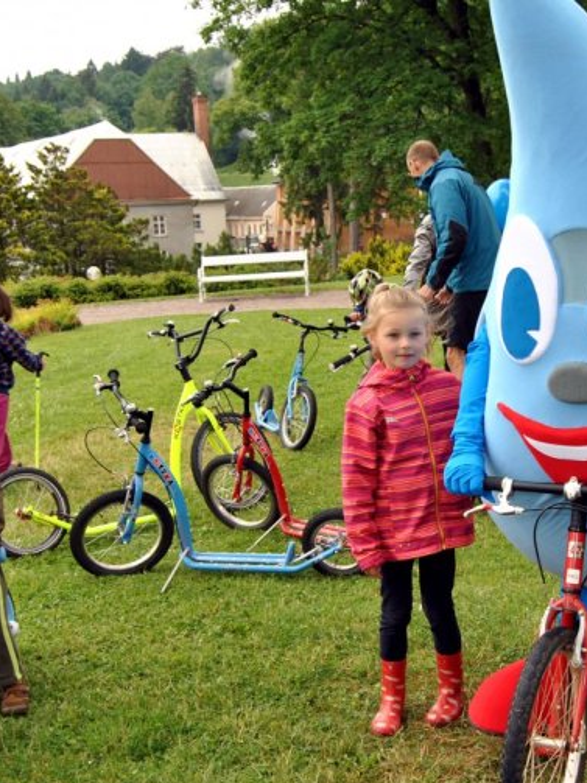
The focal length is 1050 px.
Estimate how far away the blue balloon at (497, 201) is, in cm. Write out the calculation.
Edges: (504, 177), (502, 231)
True size ≈ 26.1 cm
Apparent size = sqrt((504 - 502)^2 + (231 - 177)^2) = 54 px
Distance from the camera = focal length * true size / apparent size = 1050 * 26.1 / 54 = 507.5 cm
